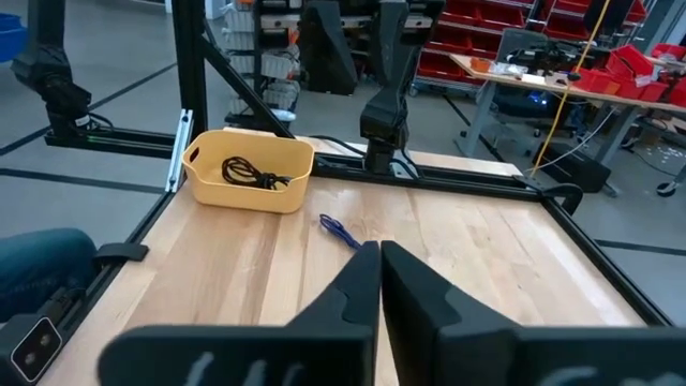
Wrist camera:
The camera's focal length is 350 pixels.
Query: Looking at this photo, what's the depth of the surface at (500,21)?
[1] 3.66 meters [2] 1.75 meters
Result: 1
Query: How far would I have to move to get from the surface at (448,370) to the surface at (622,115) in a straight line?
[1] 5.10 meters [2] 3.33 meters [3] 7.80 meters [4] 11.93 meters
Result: 2
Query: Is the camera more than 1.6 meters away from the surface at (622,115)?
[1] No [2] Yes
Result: 2
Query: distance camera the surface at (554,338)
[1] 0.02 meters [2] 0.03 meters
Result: 2
